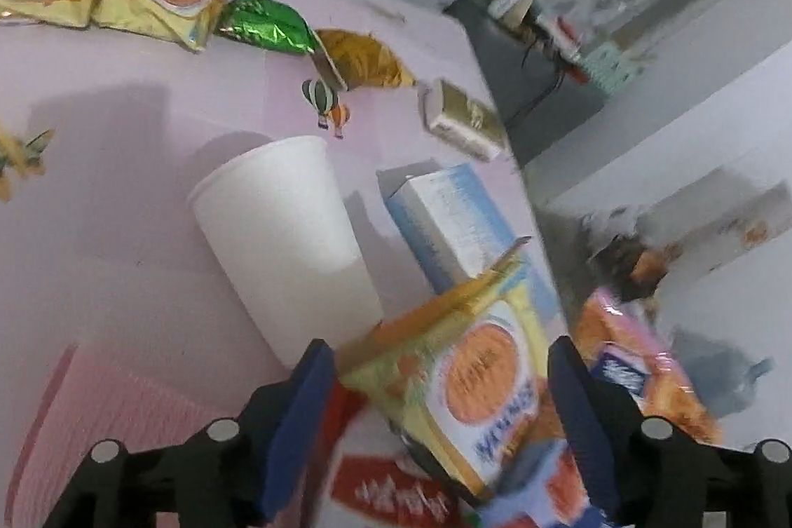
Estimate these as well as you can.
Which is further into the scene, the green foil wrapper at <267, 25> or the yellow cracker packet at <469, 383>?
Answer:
The green foil wrapper, it's more distant.
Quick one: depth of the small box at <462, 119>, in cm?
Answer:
Around 37.1 centimeters.
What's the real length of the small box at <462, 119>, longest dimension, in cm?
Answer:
around 9.9 centimeters
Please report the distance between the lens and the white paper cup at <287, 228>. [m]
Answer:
Depth: 0.164 meters.
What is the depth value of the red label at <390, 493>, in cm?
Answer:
It's 13.6 centimeters away.
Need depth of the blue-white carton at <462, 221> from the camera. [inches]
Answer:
It's about 11.5 inches away.
